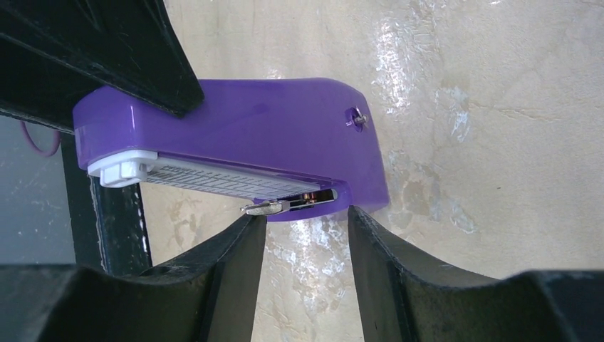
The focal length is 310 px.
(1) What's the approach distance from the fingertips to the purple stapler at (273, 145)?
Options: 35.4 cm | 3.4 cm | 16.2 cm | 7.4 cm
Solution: 3.4 cm
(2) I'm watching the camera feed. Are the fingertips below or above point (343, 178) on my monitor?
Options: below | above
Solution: below
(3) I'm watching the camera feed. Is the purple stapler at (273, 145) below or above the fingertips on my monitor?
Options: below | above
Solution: above
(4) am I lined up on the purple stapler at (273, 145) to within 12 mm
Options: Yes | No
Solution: No
